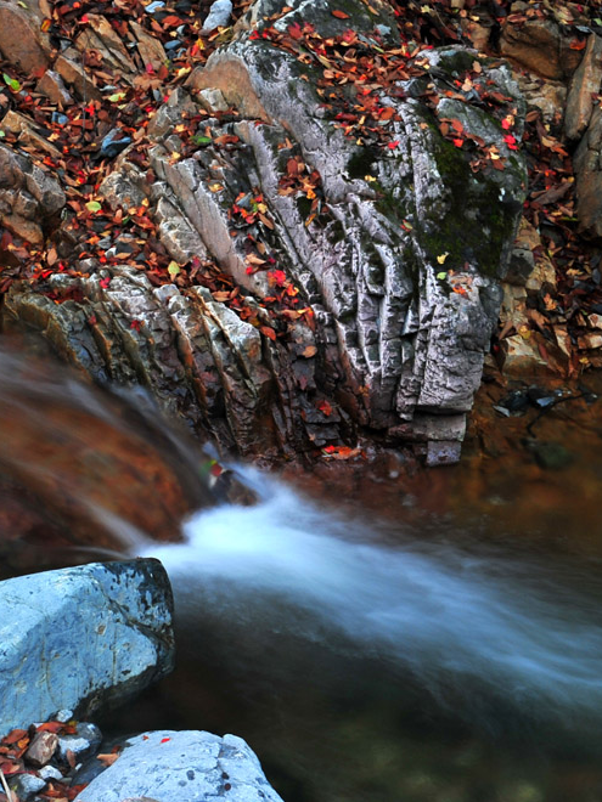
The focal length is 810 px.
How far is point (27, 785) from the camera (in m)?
3.639
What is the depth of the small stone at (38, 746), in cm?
381.2
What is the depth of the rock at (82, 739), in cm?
396.3
